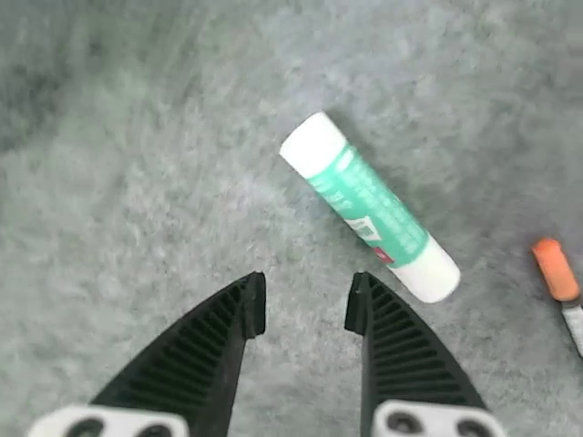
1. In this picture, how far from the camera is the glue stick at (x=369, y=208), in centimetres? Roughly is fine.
15 centimetres
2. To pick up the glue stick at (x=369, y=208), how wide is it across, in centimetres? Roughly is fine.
2 centimetres
